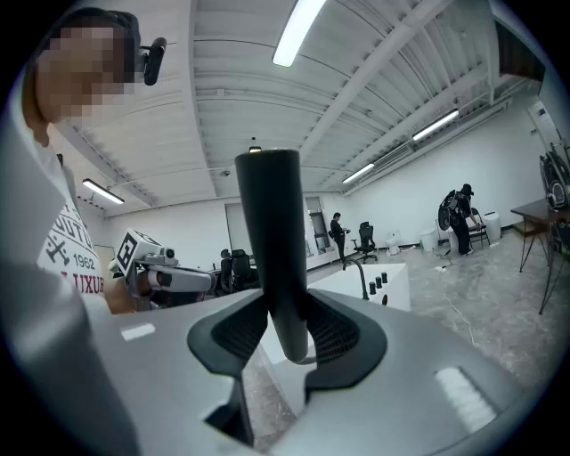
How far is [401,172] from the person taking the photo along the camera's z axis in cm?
321.8

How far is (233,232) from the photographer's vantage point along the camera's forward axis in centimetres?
380.4

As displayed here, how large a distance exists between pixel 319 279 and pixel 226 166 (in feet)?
10.855

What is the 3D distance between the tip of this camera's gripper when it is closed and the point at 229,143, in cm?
253.0

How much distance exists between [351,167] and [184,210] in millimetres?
4907

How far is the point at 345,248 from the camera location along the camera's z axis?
476.6cm

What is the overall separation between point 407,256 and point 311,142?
3610mm

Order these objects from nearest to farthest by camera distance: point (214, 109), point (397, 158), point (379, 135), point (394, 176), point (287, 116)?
1. point (214, 109)
2. point (287, 116)
3. point (379, 135)
4. point (397, 158)
5. point (394, 176)

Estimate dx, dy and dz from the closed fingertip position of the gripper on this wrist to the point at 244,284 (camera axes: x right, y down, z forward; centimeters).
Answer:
(-89.7, 117.7, 238.7)

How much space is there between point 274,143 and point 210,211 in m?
2.613

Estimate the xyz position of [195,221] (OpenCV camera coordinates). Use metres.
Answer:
(-2.631, -0.073, 3.306)

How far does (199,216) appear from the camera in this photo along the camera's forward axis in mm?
3375

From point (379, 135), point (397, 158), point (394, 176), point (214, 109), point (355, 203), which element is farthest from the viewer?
point (355, 203)

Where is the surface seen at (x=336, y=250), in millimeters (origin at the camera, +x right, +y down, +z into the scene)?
(1720, 980, 4678)

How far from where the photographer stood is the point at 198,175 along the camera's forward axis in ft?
8.061

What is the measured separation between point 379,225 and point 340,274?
376.3cm

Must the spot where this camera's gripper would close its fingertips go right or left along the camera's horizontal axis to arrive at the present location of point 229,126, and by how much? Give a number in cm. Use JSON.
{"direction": "left", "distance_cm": 86.9}

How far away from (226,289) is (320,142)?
11.220 feet

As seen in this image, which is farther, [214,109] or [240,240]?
[240,240]

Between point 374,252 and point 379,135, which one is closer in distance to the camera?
point 379,135

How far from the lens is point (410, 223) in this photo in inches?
127.52

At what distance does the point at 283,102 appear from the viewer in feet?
4.747

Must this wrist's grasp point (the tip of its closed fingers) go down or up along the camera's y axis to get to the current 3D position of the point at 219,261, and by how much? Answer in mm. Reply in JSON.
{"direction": "down", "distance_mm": 988}

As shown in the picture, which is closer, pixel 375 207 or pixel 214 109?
pixel 214 109

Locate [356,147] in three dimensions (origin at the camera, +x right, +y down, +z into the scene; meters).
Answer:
(1.627, -1.847, 2.763)

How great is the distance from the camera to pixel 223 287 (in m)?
2.168

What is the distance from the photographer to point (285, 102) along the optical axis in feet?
4.762
